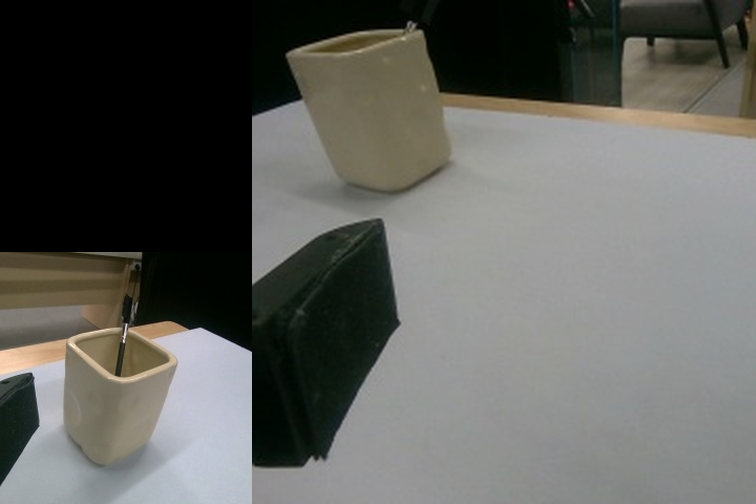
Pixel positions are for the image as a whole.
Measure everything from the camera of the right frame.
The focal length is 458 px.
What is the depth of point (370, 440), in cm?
18.5
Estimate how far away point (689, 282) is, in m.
0.25
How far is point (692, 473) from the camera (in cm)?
16.1
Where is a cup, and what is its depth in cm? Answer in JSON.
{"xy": [372, 105], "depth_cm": 32.4}
